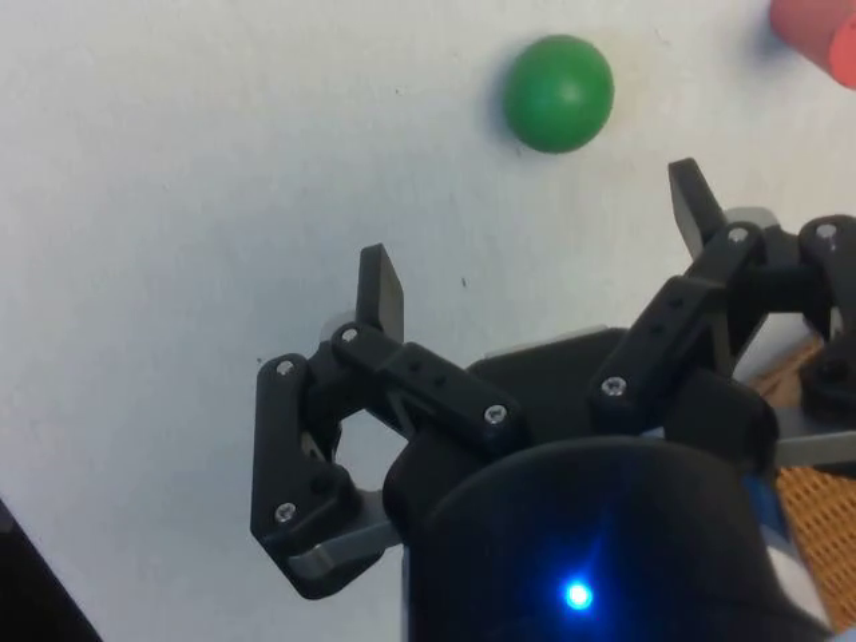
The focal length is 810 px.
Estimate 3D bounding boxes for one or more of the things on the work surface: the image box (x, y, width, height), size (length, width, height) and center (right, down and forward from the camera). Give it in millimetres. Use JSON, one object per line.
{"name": "green ball", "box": [503, 35, 111, 119], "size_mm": [40, 38, 43], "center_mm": [50, -92, 324]}

